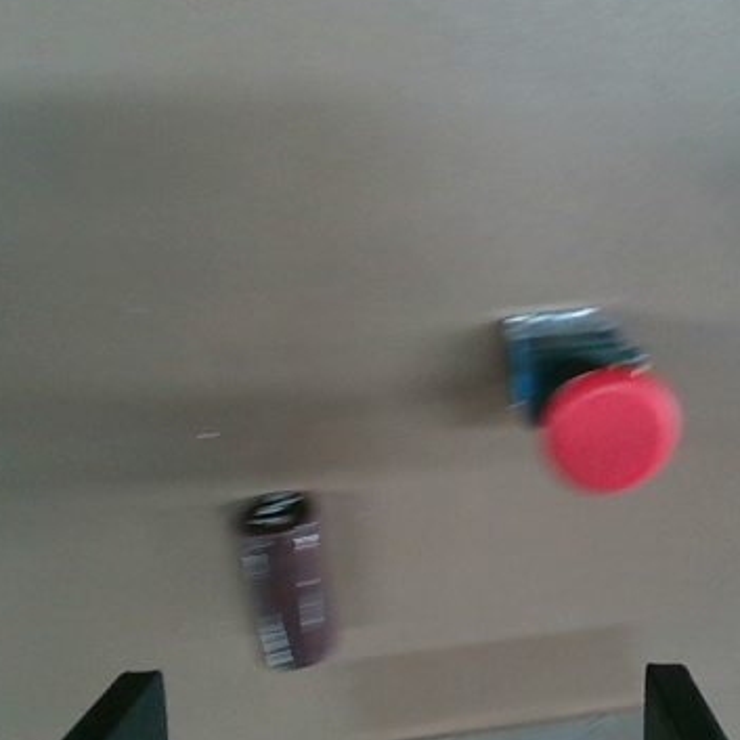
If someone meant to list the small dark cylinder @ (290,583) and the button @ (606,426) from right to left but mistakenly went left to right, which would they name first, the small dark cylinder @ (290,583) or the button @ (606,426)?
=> the small dark cylinder
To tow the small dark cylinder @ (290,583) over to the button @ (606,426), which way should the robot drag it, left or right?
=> right
